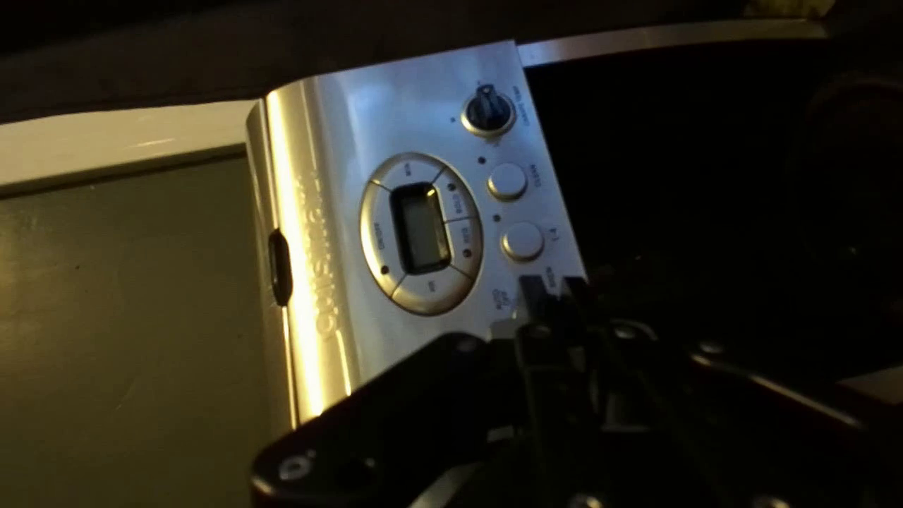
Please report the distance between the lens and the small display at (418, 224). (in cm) It's 19.6 cm away.
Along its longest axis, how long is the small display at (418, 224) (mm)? around 34 mm
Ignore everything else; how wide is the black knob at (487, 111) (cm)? About 1.7 cm across.
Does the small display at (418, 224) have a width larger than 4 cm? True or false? False
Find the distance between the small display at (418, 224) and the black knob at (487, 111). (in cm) Best guess: 5.3 cm.
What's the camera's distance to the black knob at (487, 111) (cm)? Roughly 20.4 cm.
